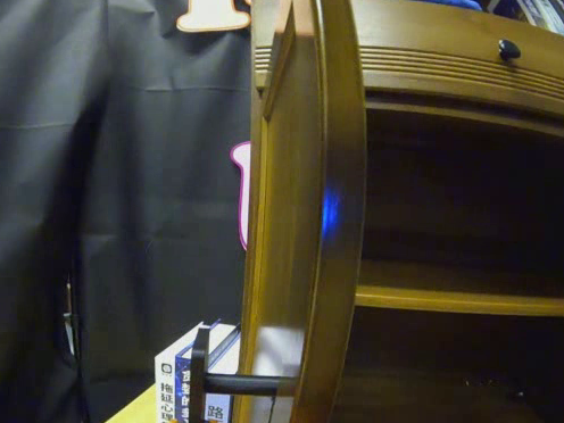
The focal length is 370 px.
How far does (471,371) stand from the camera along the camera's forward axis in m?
0.629

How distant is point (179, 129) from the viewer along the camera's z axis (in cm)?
69.7

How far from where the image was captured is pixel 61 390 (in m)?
0.556

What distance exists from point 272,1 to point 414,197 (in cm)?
43.3

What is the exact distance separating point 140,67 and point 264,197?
552 millimetres

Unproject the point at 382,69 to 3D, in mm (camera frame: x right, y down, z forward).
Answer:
(103, -154, 319)

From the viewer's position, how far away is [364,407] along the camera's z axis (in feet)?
1.801

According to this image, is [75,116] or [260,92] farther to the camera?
[75,116]

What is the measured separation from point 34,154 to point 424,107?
534mm

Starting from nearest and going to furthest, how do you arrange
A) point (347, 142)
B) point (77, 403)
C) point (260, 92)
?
point (347, 142) < point (260, 92) < point (77, 403)

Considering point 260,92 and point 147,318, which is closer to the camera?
point 260,92

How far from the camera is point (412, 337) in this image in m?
0.651

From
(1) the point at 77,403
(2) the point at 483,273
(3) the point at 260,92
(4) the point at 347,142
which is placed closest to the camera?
(4) the point at 347,142

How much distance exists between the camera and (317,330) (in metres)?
0.119

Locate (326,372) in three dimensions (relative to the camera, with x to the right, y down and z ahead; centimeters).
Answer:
(1.9, 6.4, 11.9)

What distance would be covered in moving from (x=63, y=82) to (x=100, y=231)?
1.075 feet

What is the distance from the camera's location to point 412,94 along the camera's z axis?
0.325 meters

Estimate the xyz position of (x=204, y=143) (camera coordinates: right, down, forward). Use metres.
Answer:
(-0.149, -0.155, 0.699)

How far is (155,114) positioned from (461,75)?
581mm

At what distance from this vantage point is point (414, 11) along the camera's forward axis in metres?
0.327

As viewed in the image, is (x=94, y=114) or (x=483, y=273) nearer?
(x=483, y=273)

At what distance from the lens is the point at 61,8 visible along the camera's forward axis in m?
0.522

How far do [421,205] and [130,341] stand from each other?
2.170ft
